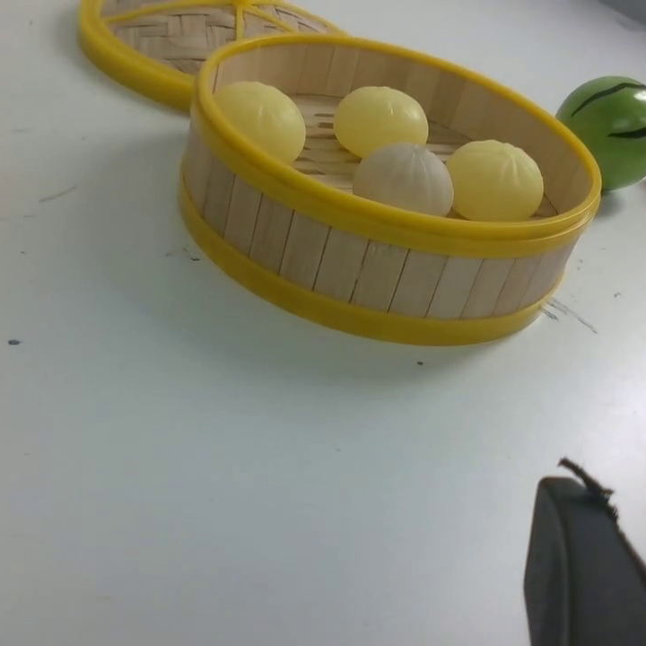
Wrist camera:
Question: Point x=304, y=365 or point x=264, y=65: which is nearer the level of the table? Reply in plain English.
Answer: Of point x=304, y=365 and point x=264, y=65, point x=304, y=365 is lower.

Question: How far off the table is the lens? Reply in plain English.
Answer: The lens's height over the table is 9.1 inches.

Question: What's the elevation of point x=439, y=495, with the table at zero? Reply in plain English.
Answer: Relative to the table, the height of point x=439, y=495 is 0.0 inches.

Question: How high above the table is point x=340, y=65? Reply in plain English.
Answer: Point x=340, y=65 is 2.0 inches above the table.

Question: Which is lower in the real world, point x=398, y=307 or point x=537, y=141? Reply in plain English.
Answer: The one that's lower is point x=398, y=307.

